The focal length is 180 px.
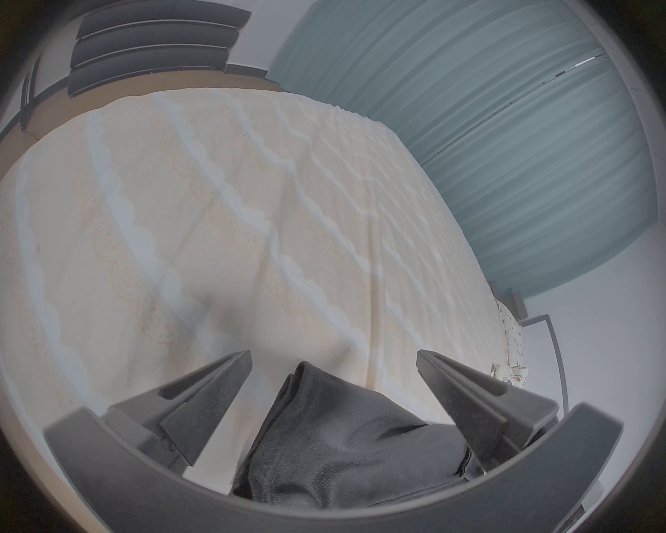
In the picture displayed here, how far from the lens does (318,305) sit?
0.142 meters

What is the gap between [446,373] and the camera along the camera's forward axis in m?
0.064

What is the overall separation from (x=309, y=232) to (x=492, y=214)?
64.14 inches

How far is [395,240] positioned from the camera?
0.889 feet

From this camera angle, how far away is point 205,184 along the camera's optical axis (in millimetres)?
116

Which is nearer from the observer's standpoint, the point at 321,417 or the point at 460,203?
the point at 321,417

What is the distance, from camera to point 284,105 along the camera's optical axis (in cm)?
22.5

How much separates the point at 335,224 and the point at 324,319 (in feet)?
0.348

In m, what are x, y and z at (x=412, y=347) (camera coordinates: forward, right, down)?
(0.199, 0.098, 0.100)

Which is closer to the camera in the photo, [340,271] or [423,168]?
[340,271]

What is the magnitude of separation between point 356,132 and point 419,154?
1056 millimetres

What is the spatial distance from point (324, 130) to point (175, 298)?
0.349 meters

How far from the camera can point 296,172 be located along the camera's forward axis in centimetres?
18.5

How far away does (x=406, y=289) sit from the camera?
0.235 m

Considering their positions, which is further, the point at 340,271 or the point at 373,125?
the point at 373,125

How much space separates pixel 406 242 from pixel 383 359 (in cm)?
20.7

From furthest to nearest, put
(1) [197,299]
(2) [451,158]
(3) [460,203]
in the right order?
1. (3) [460,203]
2. (2) [451,158]
3. (1) [197,299]

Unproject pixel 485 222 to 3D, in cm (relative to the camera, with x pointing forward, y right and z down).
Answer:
(115.6, 123.9, -35.4)

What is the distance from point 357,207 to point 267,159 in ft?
0.433

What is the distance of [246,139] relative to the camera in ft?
0.521

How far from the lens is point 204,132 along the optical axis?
12.4 centimetres

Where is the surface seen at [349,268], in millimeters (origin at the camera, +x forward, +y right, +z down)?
(182, 17, 2)

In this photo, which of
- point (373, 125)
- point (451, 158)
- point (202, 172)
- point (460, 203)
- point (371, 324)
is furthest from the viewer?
point (460, 203)
